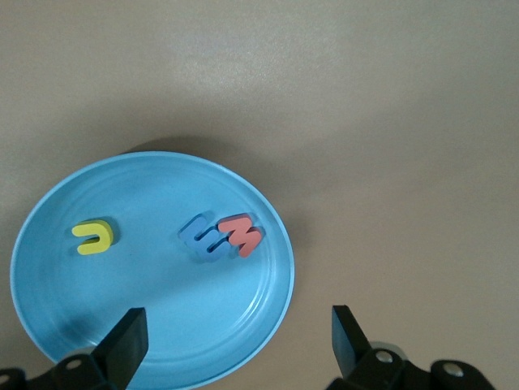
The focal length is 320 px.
Operator: Would denying that the yellow letter at (94, 236) is to the right of the red letter at (242, 234) be a mistake?
Robot: No.
Operator: To avoid crossing, the arm entering from the image's right edge should take which object, the red letter at (242, 234) or the yellow letter at (94, 236)?
Robot: The red letter.
